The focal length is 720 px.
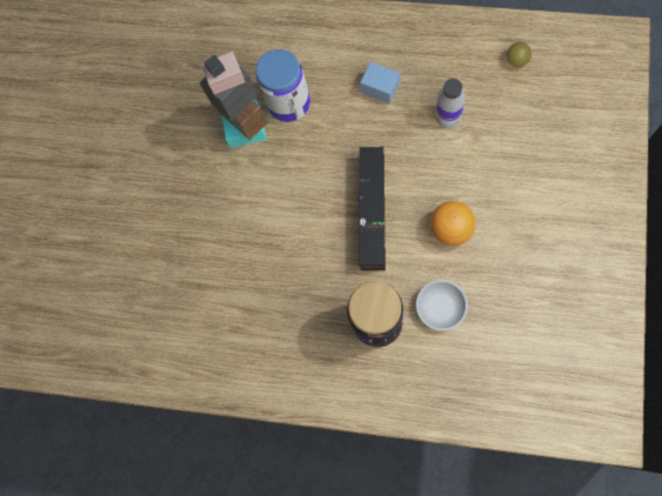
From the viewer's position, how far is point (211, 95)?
3.633 feet

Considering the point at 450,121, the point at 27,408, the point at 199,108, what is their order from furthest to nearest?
the point at 27,408
the point at 199,108
the point at 450,121

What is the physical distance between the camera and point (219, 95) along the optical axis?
1.085 meters

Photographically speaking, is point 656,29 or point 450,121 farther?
point 656,29

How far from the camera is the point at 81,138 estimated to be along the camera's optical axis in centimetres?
129.2

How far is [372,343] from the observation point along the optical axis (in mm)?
1103

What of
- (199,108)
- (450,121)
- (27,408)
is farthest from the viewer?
(27,408)

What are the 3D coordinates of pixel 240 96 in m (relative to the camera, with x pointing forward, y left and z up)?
(1.121, 0.142, 0.237)

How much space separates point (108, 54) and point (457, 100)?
2.146 feet

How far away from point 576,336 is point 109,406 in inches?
56.82

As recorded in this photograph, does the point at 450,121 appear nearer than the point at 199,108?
Yes

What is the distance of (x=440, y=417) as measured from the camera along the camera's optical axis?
1116mm

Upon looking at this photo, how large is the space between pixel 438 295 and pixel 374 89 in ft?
1.212

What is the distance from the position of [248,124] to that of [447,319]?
0.452 meters

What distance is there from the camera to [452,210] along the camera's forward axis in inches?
44.36

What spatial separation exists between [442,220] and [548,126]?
27.2 centimetres

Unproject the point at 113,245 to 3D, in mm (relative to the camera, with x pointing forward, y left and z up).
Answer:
(1236, 373, 5)

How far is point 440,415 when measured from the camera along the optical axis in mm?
1116

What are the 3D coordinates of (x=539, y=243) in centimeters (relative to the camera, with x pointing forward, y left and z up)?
(116.8, -34.2, 0.7)

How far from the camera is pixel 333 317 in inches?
46.06

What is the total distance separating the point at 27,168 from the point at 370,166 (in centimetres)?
61.6

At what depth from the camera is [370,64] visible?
1.231 meters
